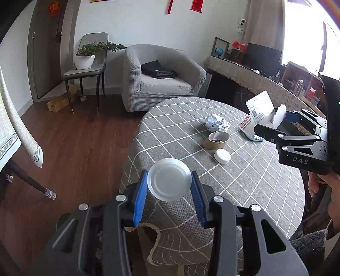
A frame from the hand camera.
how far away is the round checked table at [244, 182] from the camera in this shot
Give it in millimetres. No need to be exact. The camera's distance to the round checked table at [244, 182] comes out to 192 millimeters.
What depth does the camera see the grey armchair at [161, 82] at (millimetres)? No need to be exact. The grey armchair at [161, 82] appears at a camera distance of 1018 millimeters.
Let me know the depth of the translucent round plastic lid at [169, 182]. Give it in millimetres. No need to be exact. The camera is separated from the translucent round plastic lid at [169, 182] by 113 millimeters.
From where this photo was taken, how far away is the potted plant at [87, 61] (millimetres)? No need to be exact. From the lens, the potted plant at [87, 61] is about 894 millimeters away.
